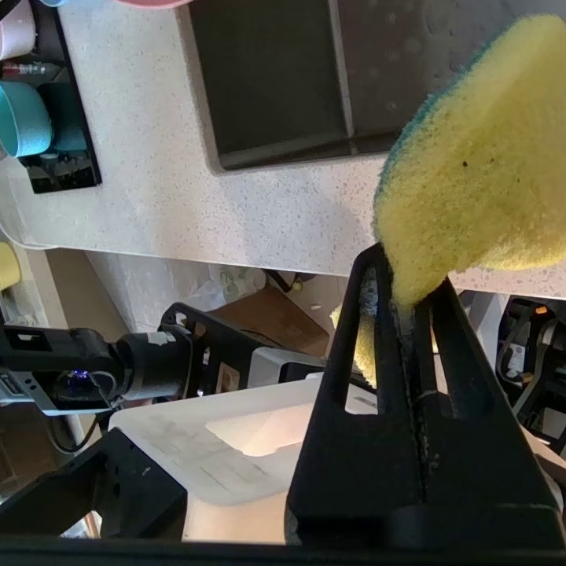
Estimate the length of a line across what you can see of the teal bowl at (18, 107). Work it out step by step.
True size ≈ 10.7 cm
Edge pixels: (13, 82), (28, 154)
Apparent size = √((28 − 13)² + (154 − 82)²) = 74 px
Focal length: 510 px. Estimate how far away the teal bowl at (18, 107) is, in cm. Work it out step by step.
Depth = focal length × true size / apparent size = 510 × 10.7 / 74 = 73.7 cm
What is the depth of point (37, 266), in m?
1.179
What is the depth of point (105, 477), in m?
0.316
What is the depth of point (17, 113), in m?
0.751
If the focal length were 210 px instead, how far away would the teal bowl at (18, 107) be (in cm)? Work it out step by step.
Depth = focal length × true size / apparent size = 210 × 10.7 / 74 = 30.4 cm
